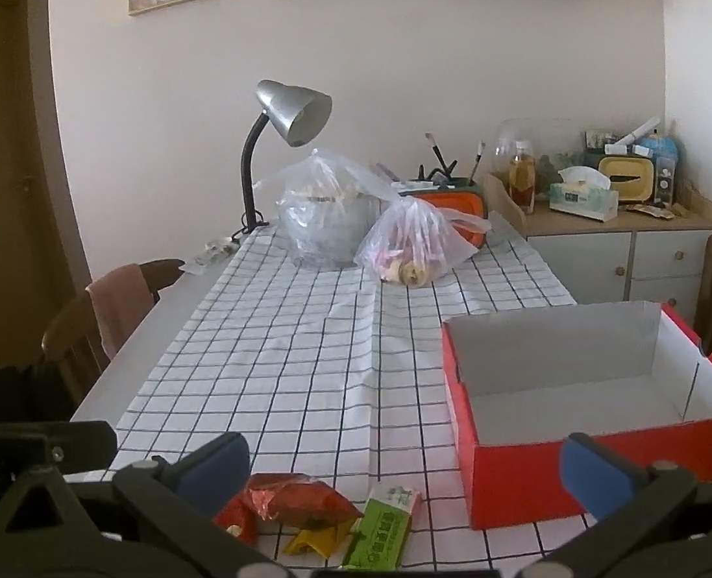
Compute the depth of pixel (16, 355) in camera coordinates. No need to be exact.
Pixel (16, 355) sits about 2.07 metres away.
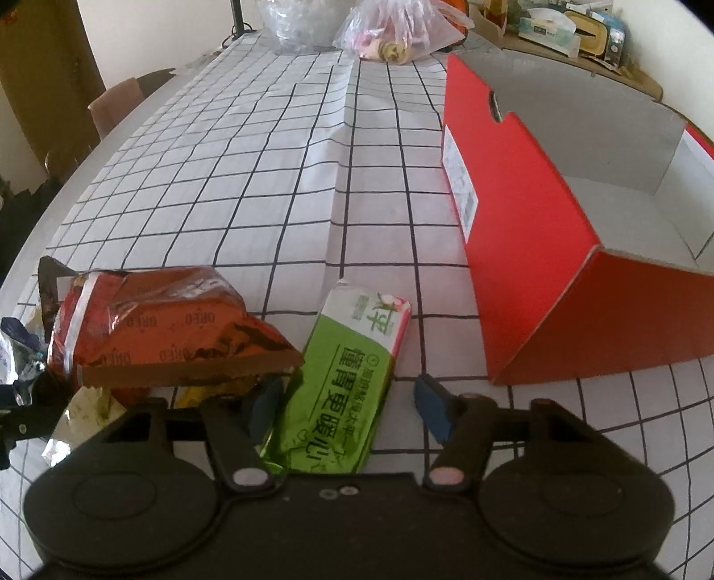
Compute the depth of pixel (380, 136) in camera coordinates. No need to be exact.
Pixel (380, 136) sits about 0.30 metres away.
